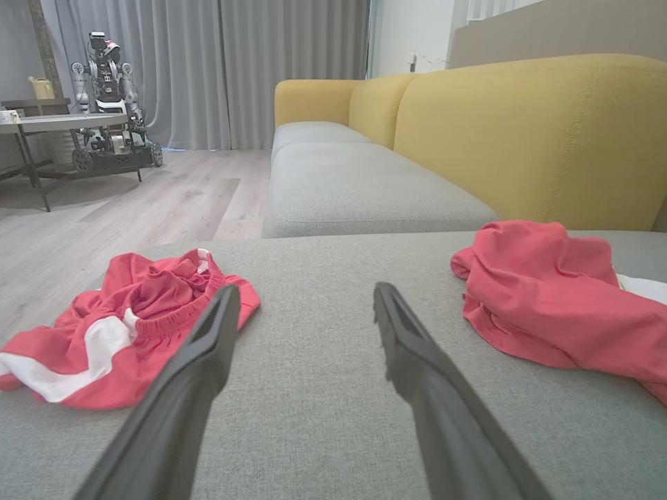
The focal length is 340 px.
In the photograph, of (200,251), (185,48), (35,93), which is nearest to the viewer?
(200,251)

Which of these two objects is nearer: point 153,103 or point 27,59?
point 27,59

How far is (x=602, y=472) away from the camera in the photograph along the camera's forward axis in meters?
0.242

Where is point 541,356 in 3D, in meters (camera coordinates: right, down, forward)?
(0.179, 0.092, 0.309)

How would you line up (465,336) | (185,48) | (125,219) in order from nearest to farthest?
(465,336) < (125,219) < (185,48)

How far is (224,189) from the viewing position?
222.8cm

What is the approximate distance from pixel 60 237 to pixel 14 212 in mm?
612

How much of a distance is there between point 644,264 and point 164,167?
3.065 metres

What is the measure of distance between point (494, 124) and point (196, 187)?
6.215 ft

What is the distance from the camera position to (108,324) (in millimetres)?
271

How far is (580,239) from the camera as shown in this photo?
0.380 m

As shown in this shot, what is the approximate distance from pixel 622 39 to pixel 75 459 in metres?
1.313

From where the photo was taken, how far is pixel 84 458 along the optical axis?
0.220 metres

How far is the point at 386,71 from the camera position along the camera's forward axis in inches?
114.21

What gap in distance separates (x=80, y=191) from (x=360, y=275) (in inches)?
95.82

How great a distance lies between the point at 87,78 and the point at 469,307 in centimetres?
313.0

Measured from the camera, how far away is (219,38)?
3.310 m

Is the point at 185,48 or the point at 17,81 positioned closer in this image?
the point at 17,81

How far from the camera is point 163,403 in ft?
0.203

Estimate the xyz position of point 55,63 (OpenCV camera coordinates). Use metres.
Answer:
(-2.419, -1.630, 2.627)

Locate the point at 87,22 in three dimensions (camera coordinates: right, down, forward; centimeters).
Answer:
(-249.0, -231.5, 307.3)

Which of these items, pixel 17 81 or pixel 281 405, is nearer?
pixel 281 405

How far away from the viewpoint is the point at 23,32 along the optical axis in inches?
95.69
